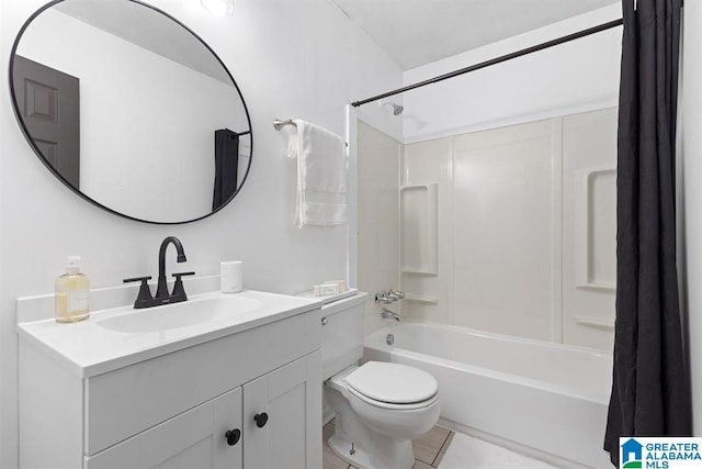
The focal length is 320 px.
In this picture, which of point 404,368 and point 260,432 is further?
point 404,368

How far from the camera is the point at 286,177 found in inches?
63.4

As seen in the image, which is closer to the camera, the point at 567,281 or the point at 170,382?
the point at 170,382

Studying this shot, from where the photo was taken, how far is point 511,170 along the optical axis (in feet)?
7.44

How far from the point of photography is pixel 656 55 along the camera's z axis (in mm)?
1033

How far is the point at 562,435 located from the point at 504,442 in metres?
0.28

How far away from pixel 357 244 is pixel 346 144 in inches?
25.6

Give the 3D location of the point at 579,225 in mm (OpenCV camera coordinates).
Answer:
(1463, -56, 2025)

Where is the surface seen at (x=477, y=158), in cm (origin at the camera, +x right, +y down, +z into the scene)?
(96, -57, 239)

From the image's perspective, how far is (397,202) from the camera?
8.77ft

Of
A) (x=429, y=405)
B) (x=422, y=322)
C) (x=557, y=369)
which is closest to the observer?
(x=429, y=405)

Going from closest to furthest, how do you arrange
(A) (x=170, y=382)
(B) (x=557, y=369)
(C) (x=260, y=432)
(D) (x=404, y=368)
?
(A) (x=170, y=382)
(C) (x=260, y=432)
(D) (x=404, y=368)
(B) (x=557, y=369)

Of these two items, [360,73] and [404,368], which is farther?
[360,73]

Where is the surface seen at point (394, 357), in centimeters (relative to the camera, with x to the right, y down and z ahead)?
(26, 73, 188)

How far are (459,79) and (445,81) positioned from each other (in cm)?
10

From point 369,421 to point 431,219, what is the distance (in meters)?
1.63

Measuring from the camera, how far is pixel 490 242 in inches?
92.0

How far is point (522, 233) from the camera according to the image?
2221mm

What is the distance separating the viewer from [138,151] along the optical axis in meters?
1.06

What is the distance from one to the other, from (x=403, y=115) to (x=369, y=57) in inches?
24.3

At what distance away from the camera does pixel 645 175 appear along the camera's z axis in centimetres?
102

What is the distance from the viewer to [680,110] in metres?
1.00

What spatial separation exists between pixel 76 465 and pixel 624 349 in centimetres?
150
